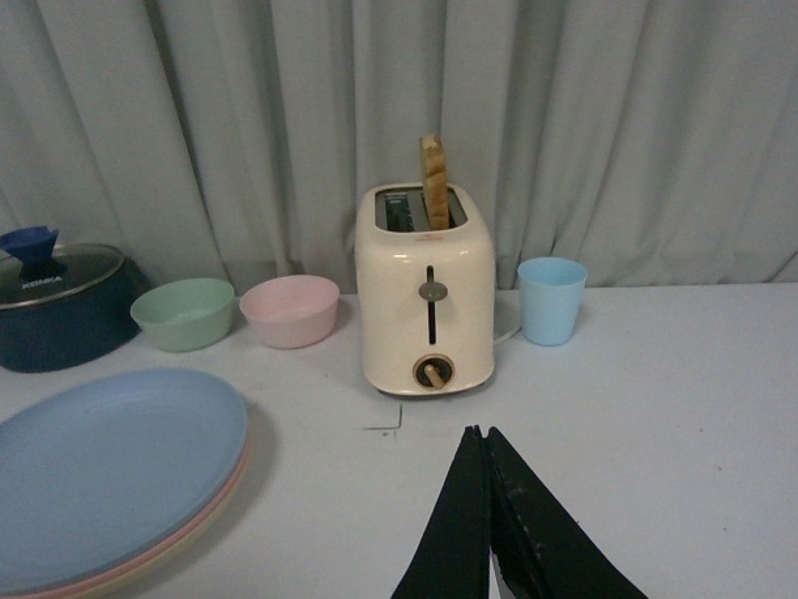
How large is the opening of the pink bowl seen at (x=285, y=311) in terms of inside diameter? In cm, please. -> 11 centimetres
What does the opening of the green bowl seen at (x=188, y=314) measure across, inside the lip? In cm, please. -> 11 centimetres
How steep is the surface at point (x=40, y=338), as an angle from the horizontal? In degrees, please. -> 84 deg
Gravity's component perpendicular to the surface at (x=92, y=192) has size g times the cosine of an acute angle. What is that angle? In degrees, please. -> 86 deg
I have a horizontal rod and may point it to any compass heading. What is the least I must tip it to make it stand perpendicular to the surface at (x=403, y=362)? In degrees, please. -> 3 deg
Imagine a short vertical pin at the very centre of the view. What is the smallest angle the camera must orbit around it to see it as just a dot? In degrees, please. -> 62 deg
